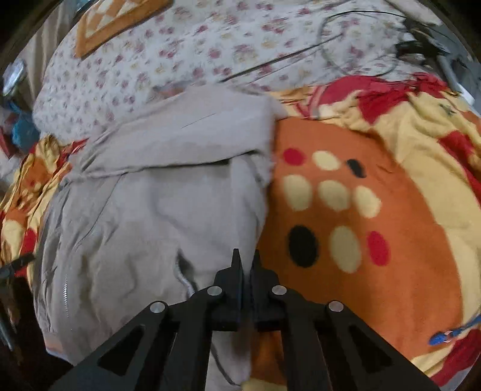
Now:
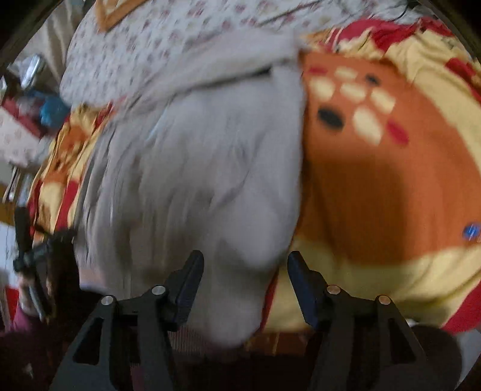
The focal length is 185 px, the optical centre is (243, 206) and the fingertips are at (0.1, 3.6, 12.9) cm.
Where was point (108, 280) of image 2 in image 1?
[69, 356]
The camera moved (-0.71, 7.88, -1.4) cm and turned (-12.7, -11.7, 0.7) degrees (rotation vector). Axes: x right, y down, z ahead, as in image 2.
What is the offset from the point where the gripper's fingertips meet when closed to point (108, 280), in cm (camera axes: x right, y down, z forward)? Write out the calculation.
Match in image 1: (69, 356)
Lens distortion: too large to triangulate
Depth by eye ≈ 18.3 cm
Right of the camera ≈ -18.1 cm
Down from the camera ≈ 9.9 cm
From the fingertips = (right, down, depth) - fingertips = (-18.1, 9.9, 18.3) - (0.1, 3.6, 12.9) = (-18.2, 6.3, 5.4) cm
If I closed now, would that point be between the fingertips? no
